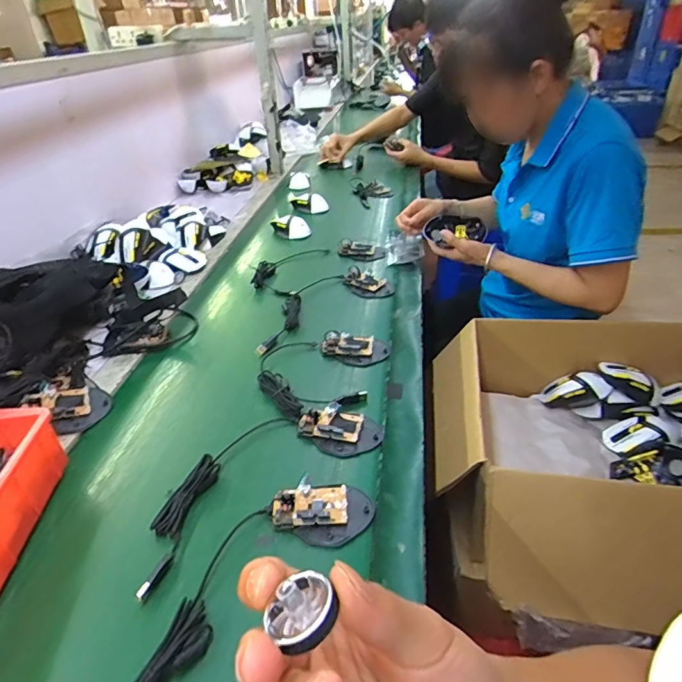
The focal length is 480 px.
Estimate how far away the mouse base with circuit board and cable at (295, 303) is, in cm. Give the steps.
Endpoints: (255, 351), (391, 285)
Actual span ≈ 27.7 cm
Span in the image = √((391 − 255)² + (351 − 285)²) = 151 px
Depth = focal length × actual span / span in the image = 480 × 27.7 / 151 = 88.1 cm
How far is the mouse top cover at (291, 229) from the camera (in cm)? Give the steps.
Endpoints: (272, 227), (310, 227)
Actual span ≈ 9.3 cm
Span in the image = 310 − 272 = 38 px
Depth = focal length × actual span / span in the image = 480 × 9.3 / 38 = 117.5 cm
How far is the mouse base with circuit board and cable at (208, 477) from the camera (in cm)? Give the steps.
Endpoints: (135, 592), (367, 420)
Actual span ≈ 34.1 cm
Span in the image = √((367 − 135)² + (592 − 420)²) = 289 px
Depth = focal length × actual span / span in the image = 480 × 34.1 / 289 = 56.6 cm
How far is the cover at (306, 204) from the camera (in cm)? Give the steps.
Endpoints: (289, 204), (328, 204)
Actual span ≈ 10.7 cm
Span in the image = 328 − 289 = 39 px
Depth = focal length × actual span / span in the image = 480 × 10.7 / 39 = 131.7 cm
